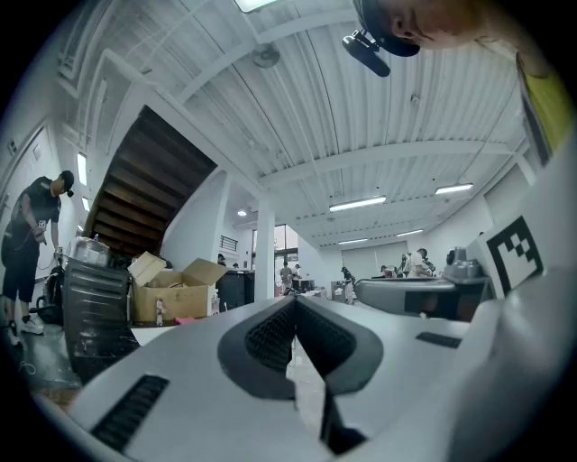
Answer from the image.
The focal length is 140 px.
Operator: Is the spot at pixel (235, 237) at less than 17 m from the camera? True or false?
Robot: true
Operator: Depth to the spot at pixel (294, 148), please. Answer in meters.
Robot: roughly 1.75 m
Operator: Can you tell how far the spot at pixel (324, 291) is from the camera (meters)?
Robot: roughly 5.70 m
Operator: In terms of distance from the camera, by what margin does the spot at pixel (375, 230) exceed the spot at pixel (200, 274) (meters)?
Robot: roughly 3.35 m
Operator: How much farther than the spot at pixel (174, 279) is the spot at pixel (370, 227) from the camera (meters)?
Robot: roughly 3.45 m
